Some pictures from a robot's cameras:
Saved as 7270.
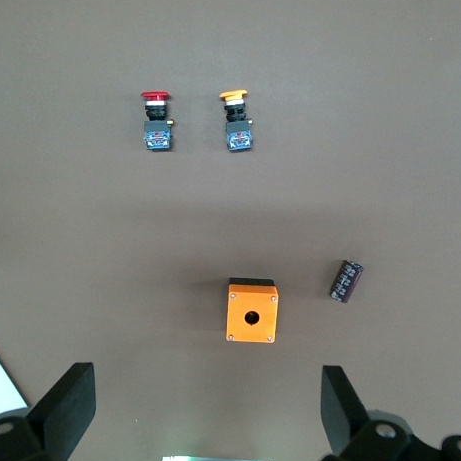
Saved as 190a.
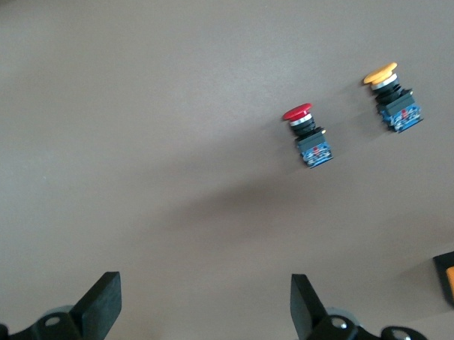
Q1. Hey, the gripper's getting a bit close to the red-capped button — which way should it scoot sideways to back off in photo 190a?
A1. Left

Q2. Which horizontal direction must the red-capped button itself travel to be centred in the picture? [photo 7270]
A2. Right

